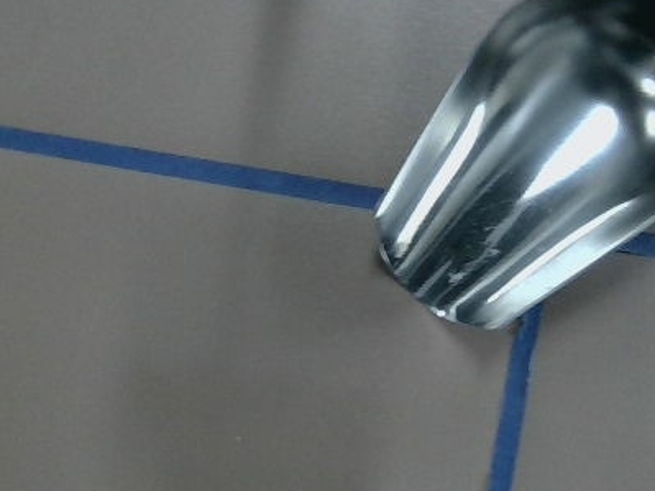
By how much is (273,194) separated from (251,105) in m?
0.041

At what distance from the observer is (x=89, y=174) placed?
0.344 meters

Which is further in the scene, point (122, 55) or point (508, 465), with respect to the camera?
point (122, 55)

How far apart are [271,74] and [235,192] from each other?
0.055 meters

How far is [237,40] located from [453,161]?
4.47 inches

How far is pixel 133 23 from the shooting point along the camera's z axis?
347 mm

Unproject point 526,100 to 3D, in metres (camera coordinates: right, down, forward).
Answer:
(0.079, -0.058, 0.300)

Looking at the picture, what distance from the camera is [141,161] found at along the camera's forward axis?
34.1 centimetres

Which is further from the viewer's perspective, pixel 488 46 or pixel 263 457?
pixel 263 457

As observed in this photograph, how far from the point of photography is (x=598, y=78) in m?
0.295

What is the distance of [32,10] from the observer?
1.160ft

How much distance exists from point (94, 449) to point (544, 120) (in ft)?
0.770

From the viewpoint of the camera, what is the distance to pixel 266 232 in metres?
0.332

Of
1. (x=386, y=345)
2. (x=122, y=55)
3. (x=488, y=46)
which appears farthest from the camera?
(x=122, y=55)

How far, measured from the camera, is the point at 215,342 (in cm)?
33.1

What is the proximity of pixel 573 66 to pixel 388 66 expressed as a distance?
79 millimetres

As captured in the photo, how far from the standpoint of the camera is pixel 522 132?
0.985ft

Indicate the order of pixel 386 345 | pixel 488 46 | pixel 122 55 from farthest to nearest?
1. pixel 122 55
2. pixel 386 345
3. pixel 488 46

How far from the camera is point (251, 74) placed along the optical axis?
1.112 ft

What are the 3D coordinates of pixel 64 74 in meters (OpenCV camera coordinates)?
(-0.117, -0.076, 0.349)

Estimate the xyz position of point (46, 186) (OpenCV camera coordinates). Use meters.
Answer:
(-0.124, -0.026, 0.346)

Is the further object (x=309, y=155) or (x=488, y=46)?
(x=309, y=155)

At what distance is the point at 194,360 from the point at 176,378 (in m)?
0.011
